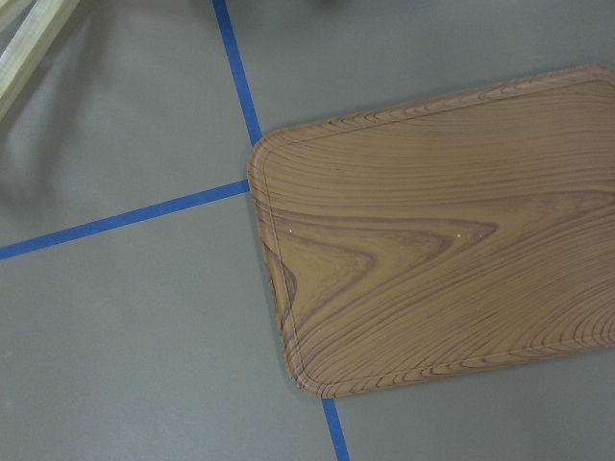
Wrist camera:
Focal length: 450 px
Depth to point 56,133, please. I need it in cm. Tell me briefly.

Looking through the camera, point 56,133 is about 37.1 cm away.

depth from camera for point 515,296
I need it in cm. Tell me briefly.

The estimated depth of point 515,296 from the camera is 34.6 cm.

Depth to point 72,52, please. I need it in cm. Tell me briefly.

Looking through the camera, point 72,52 is about 36.8 cm away.

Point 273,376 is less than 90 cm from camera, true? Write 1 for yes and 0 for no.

1

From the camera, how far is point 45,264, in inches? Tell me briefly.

Relative to the camera, point 45,264 sits at a depth of 14.7 in.

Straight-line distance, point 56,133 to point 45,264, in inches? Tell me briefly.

The actual distance between point 56,133 and point 45,264 is close to 4.3 in.

